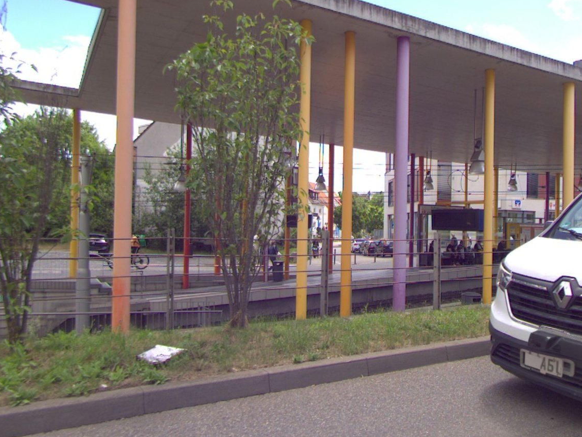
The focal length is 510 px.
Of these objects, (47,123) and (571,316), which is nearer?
(571,316)

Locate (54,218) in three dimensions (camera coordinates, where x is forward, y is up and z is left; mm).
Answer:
(5016, 5, 2281)

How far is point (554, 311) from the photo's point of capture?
421cm

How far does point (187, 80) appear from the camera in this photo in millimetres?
4913

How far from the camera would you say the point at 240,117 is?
547 cm

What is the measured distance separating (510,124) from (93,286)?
1687 cm

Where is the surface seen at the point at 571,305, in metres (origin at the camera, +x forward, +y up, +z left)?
(4.27, -0.72, -2.42)

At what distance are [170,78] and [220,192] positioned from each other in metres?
1.21

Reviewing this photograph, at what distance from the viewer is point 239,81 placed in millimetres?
5059

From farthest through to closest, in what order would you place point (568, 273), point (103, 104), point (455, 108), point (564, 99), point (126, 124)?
point (103, 104) > point (455, 108) > point (564, 99) > point (126, 124) > point (568, 273)

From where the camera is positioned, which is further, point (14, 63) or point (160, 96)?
point (160, 96)

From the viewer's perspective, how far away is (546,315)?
4126 mm

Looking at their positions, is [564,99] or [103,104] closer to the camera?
[564,99]

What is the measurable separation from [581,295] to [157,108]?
18.3 metres

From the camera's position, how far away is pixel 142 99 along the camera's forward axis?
1863 centimetres

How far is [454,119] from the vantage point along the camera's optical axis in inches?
750

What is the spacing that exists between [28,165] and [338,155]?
678cm

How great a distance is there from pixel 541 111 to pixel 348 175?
10.1m

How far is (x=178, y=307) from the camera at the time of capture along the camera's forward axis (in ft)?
64.2

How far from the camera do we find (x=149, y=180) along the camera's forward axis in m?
38.6

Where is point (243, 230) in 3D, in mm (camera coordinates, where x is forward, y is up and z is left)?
(5172, -119, 479)

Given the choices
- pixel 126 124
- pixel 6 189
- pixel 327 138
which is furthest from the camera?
pixel 327 138

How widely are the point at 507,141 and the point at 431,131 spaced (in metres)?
4.41
